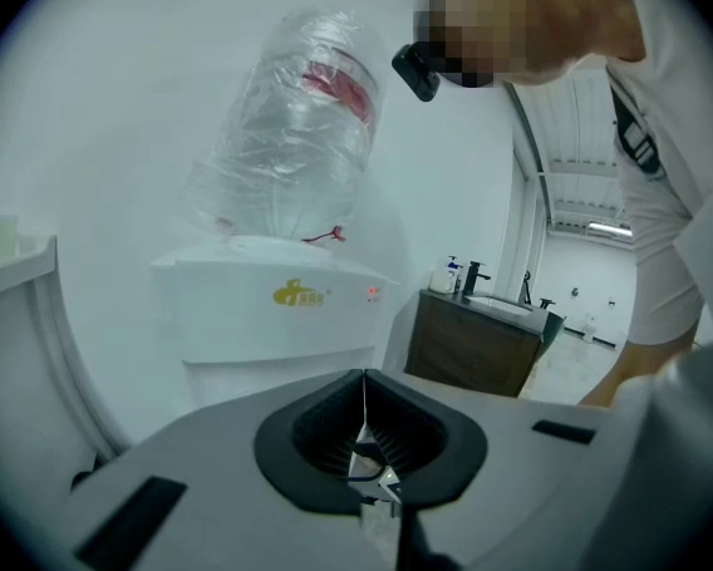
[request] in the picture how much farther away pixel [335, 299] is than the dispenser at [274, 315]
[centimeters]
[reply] 3.0
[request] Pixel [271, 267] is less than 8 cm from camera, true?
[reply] no
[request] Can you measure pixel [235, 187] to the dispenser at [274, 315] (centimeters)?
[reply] 16.9
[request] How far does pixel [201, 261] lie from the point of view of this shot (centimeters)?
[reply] 14.0
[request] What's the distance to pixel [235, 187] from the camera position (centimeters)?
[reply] 20.1
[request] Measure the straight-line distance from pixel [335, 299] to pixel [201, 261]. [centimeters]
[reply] 14.0
